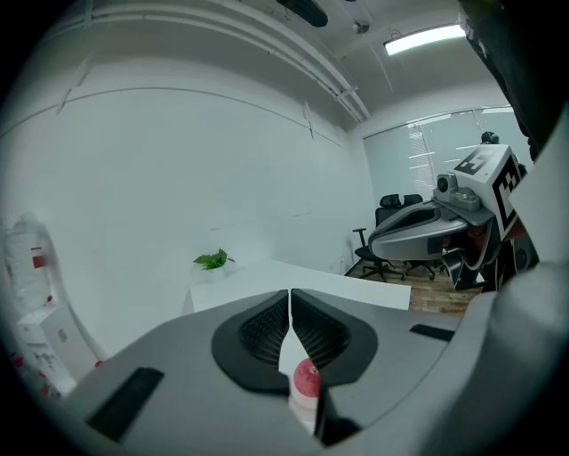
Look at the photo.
- the spot at pixel (282, 185) depth (from camera): 116 cm
- depth to the spot at pixel (234, 194): 87 cm
- measured distance the spot at pixel (234, 194) to the spot at pixel (362, 202): 254 cm
- d(the spot at pixel (189, 245), the spot at pixel (296, 147)): 131 cm
- nearer the camera, the spot at pixel (189, 245) or the spot at pixel (298, 155): the spot at pixel (189, 245)
